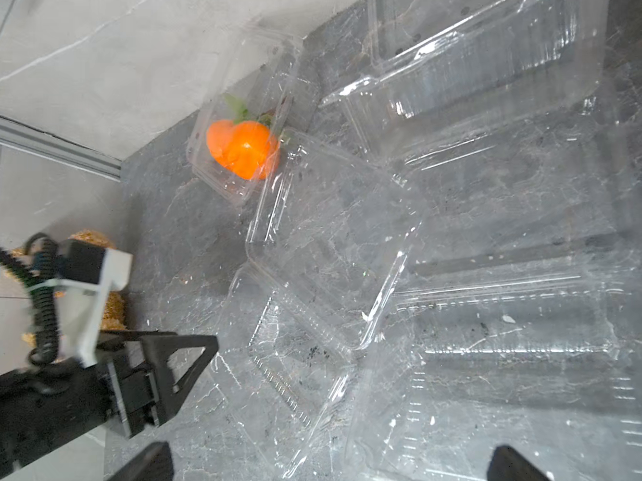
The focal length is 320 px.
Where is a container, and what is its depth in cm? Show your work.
Location: (330, 239)
Opposite edges: (297, 303), (363, 161)
Apparent size = √((363 − 297)² + (303 − 161)²) = 157 px
Real size ≈ 16.3 cm
Distance = focal length × real size ÷ apparent size = 320 × 16.3 ÷ 157 = 33.2 cm
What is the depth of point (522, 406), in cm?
24.1
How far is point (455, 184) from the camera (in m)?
0.284
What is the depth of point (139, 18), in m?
0.396
